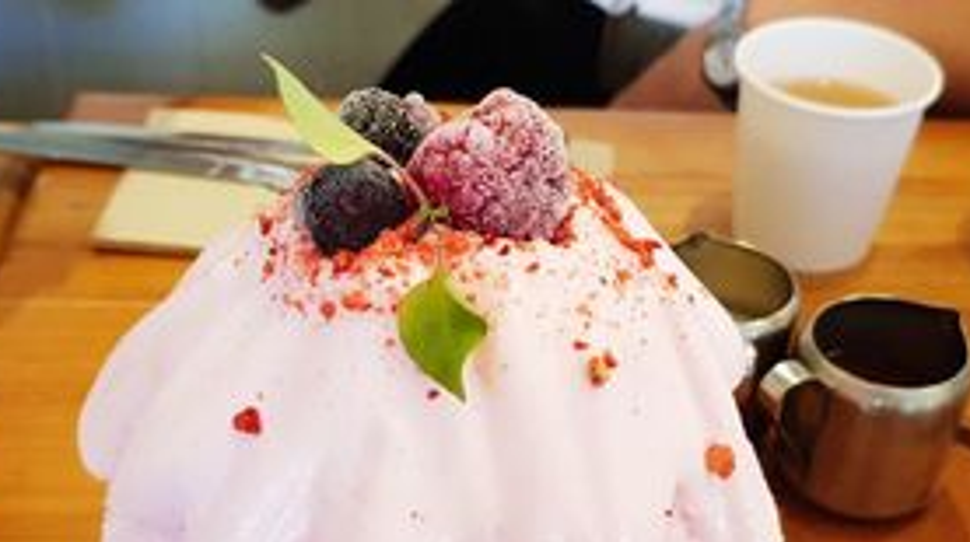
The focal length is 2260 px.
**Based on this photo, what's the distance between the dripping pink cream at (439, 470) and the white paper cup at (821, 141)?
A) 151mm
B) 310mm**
B

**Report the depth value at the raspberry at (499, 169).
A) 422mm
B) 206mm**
A

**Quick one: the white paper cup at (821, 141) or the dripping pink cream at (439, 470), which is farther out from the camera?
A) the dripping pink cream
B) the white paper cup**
B

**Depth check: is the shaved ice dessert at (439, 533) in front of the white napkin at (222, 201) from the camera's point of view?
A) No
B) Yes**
B

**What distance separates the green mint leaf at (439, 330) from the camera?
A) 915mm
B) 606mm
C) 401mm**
C

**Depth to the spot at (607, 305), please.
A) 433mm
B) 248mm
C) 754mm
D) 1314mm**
A

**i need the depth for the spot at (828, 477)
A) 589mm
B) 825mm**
A

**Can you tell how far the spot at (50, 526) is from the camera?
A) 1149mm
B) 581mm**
B

